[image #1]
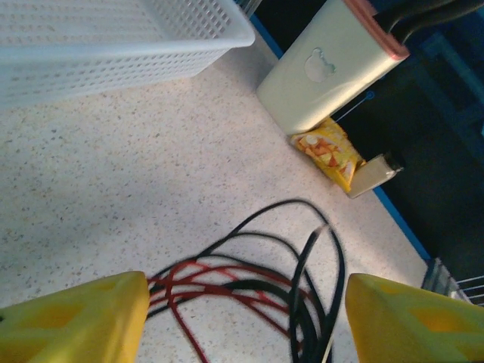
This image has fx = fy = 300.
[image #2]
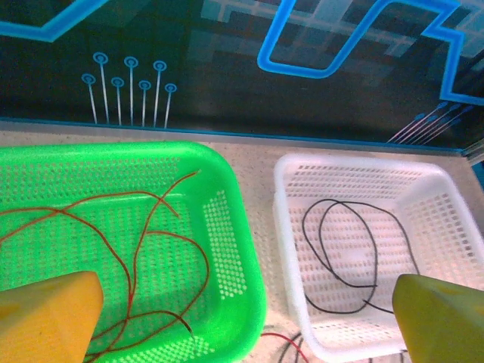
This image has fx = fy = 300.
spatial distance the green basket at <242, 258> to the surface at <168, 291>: 4.6 in
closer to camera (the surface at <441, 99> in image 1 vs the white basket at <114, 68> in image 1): the white basket at <114, 68> in image 1
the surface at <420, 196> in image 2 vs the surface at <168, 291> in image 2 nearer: the surface at <168, 291> in image 2
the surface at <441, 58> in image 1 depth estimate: 20.5 in
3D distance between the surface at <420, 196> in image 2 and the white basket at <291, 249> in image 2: 13.1 in
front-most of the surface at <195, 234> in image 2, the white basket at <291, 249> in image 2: the white basket at <291, 249> in image 2
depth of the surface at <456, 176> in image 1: 22.0 in
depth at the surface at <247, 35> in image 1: 15.3 in
